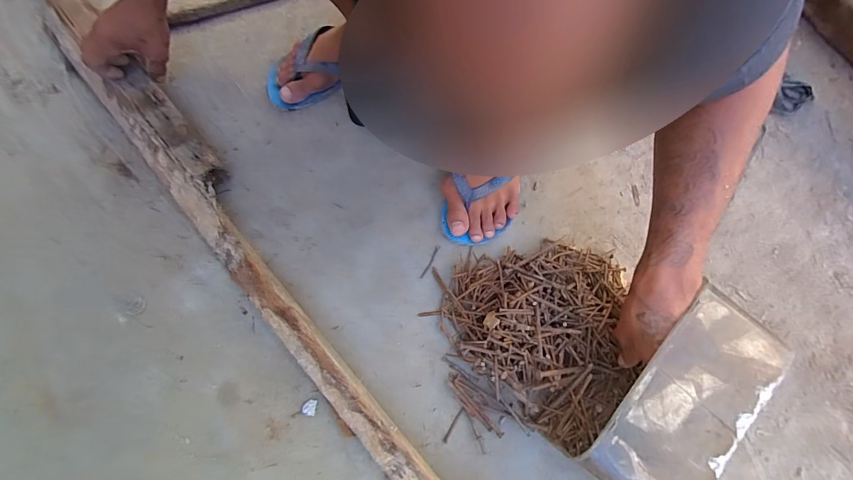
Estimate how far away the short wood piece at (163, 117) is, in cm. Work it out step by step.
Endpoints: (124, 75), (225, 190)
Real span ~ 21.8 cm
Span in the image = sqrt((225 - 124)**2 + (190 - 75)**2) = 153 px
Focal length ~ 360 px
Distance = focal length * real span / span in the image = 360 * 21.8 / 153 = 51.3 cm
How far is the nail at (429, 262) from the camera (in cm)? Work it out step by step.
Endpoints: (439, 245), (421, 278)
Real span ~ 4.9 cm
Span in the image = sqrt((439 - 421)**2 + (278 - 245)**2) = 38 px
Distance = focal length * real span / span in the image = 360 * 4.9 / 38 = 46.4 cm
